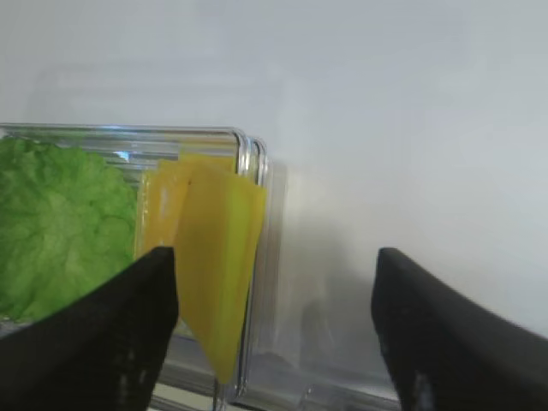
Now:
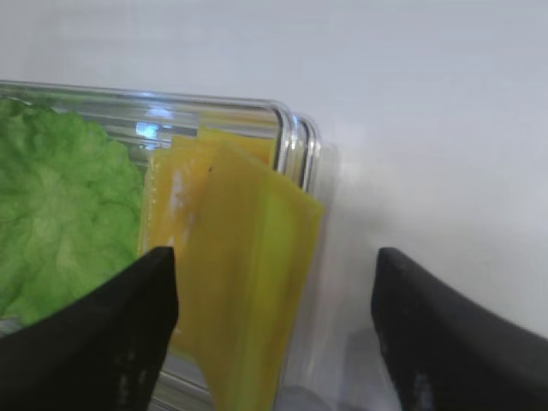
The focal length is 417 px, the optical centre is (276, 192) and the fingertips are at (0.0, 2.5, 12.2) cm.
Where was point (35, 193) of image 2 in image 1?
[45, 214]
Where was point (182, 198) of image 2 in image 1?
[169, 207]
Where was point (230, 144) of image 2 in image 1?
[204, 162]
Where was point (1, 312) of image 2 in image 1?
[17, 316]
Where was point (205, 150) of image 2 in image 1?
[184, 167]
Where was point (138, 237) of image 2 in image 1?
[134, 242]
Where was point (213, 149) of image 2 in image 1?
[191, 166]
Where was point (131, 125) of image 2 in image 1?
[124, 155]
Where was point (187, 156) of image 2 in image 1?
[171, 173]
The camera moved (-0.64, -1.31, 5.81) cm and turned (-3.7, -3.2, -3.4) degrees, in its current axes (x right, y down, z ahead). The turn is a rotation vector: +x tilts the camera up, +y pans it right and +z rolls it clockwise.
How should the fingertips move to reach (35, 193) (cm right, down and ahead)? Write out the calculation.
Same point in image 1: (45, 214)
Lens distortion: small
With the camera's turn undone = (45, 214) rotated by (3.7, 3.2, 3.4) degrees = (75, 174)
Shift in x = 75 - 35 = 40 px
Pixels from centre = 75 - 276 = -201 px
Depth = (focal length * move right - pixels from centre * move ahead) / shift = (417 * (-0.64) - (-201) * 5.81) / 40 = (-266.88 - (-1167.81)) / 40 = 900.93 / 40 = 22.5 cm
Right of the camera ~ -12.8 cm
Down from the camera ~ 0.0 cm
Offset = (right, down, depth) - fingertips = (-12.8, 0.0, 22.5) - (0.0, 2.5, 12.2) = (-12.8, -2.5, 10.3) cm
Between the fingers? no
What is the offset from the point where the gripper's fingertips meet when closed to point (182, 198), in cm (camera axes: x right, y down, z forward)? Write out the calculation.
Same point in image 1: (169, 207)
Lens distortion: small
With the camera's turn undone = (169, 207) rotated by (3.7, 3.2, 3.4) degrees = (194, 174)
Shift in y = 174 - 198 = -24 px
Pixels from centre = 174 - 192 = -18 px
Depth = (focal length * move down - pixels from centre * move ahead) / shift = (417 * (-1.31) - (-18) * 5.81) / (-24) = (-546.27 - (-104.58)) / (-24) = -441.69 / (-24) = 18.4 cm
Right of the camera = (x - centre x) * depth / focal length = (182 - 276) * 18.4 / 417 = -4.1 cm
Down from the camera = (y - centre y) * depth / focal length = (198 - 192) * 18.4 / 417 = 0.3 cm
Offset = (right, down, depth) - fingertips = (-4.1, 0.3, 18.4) - (0.0, 2.5, 12.2) = (-4.1, -2.2, 6.2) cm
Between the fingers? no
